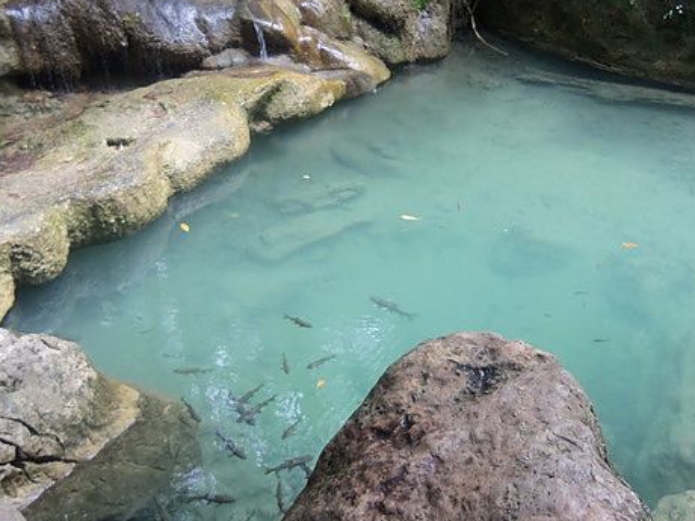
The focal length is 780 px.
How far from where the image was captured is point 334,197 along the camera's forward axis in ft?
19.7

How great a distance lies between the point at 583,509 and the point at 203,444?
92.6 inches

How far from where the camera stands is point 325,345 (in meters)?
4.66

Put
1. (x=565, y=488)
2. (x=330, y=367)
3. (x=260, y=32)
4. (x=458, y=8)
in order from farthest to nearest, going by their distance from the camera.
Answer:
(x=458, y=8), (x=260, y=32), (x=330, y=367), (x=565, y=488)

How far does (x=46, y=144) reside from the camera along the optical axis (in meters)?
5.71

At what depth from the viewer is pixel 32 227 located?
4.79m

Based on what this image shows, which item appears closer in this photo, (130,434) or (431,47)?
(130,434)

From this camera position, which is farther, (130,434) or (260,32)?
(260,32)

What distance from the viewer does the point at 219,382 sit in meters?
4.38

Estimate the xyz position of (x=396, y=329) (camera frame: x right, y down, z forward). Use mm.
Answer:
(298, 422, 4750)

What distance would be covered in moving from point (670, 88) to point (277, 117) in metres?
3.82

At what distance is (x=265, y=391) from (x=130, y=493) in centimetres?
95

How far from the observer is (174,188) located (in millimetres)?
5742

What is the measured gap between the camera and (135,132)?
577 centimetres

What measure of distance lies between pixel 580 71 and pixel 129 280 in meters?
5.08

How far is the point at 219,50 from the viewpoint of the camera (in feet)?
23.4

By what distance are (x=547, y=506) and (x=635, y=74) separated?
21.6ft

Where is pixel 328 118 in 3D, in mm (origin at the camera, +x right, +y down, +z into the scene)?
(-168, -1266, 7015)

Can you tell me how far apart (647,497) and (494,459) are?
68.8 inches

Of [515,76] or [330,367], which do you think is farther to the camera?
[515,76]

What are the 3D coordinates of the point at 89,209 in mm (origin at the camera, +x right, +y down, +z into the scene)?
(-1663, -331, 5103)

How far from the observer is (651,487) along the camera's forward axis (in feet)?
11.9

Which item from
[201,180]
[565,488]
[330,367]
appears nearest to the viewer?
[565,488]
